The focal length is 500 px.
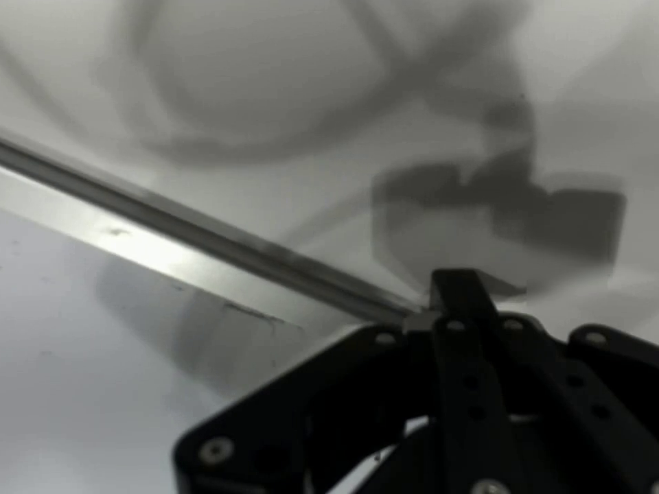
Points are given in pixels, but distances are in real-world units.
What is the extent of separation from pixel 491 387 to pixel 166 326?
11.0cm

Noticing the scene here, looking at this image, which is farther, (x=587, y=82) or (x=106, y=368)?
(x=106, y=368)

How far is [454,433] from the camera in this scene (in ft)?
0.264

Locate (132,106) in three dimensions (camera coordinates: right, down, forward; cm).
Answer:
(-5.5, -3.9, 14.5)

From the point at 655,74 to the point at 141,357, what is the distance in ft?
0.581

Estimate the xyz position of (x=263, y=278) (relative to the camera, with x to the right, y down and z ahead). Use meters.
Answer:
(-0.020, 0.010, 0.155)

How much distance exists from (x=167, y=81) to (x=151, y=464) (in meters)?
0.135

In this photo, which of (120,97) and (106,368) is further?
(106,368)

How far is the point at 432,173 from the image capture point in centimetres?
14.7

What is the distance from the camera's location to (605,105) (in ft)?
0.451

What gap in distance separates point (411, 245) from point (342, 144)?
38mm

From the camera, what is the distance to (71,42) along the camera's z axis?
14.0cm

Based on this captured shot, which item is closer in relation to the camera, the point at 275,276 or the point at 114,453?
the point at 275,276

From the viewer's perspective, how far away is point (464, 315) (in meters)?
0.133

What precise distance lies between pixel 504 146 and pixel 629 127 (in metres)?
0.035

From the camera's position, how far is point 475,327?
12.6cm

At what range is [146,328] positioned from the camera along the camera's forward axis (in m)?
0.167

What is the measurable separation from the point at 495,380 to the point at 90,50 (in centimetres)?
13.2

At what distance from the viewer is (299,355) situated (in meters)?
0.168

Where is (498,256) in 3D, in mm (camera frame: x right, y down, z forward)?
(53, 3, 155)

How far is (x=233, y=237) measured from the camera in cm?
15.8
